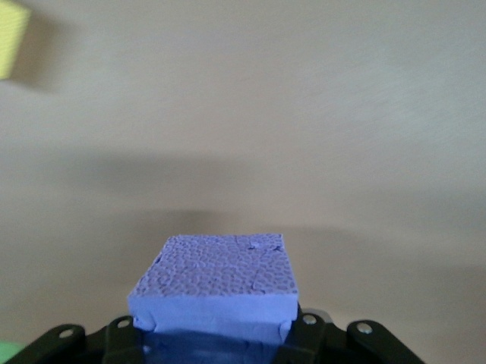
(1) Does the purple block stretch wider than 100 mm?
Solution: No.
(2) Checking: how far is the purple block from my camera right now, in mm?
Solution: 115 mm.
